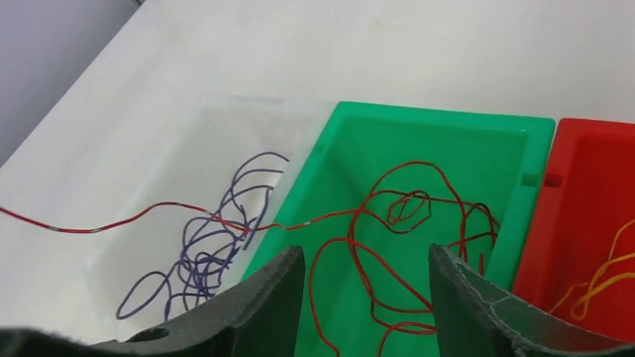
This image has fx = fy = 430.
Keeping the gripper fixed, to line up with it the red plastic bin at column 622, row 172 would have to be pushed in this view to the left.
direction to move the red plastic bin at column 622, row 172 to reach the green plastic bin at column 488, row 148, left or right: left
